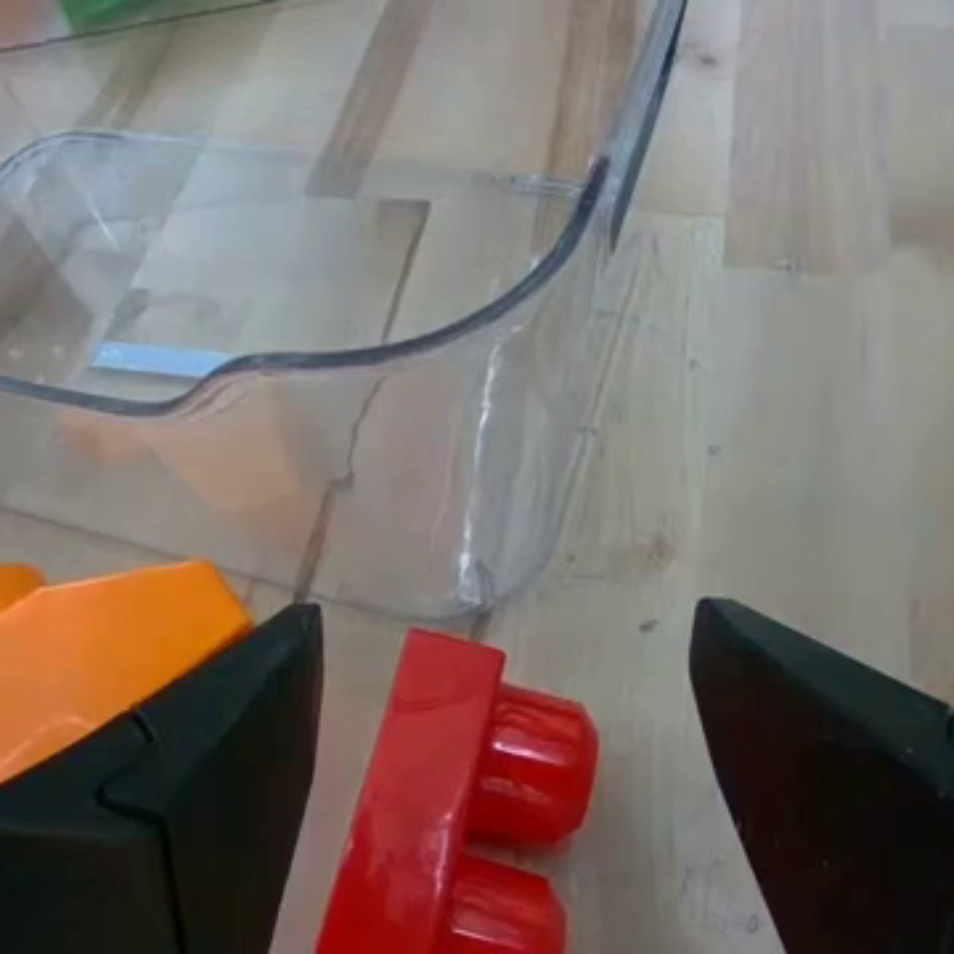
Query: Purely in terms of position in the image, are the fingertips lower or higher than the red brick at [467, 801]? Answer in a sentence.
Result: In the image, the fingertips appear higher than the red brick at [467, 801].
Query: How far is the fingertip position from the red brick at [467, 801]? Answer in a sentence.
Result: Measured at the fingertips, my distance to the red brick at [467, 801] is 4.9 centimetres.
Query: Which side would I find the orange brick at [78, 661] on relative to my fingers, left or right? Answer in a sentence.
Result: Measured against the claw, the orange brick at [78, 661] lies left.
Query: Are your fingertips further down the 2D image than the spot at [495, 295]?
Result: Yes.
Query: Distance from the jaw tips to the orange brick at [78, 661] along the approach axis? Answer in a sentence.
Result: Along the tool axis, the orange brick at [78, 661] sits beyond the tool tip by 5.0 centimetres.
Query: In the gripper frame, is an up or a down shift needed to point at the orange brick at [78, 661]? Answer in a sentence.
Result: In gripper coordinates, pointing straight at the orange brick at [78, 661] requires the gripper to move down.
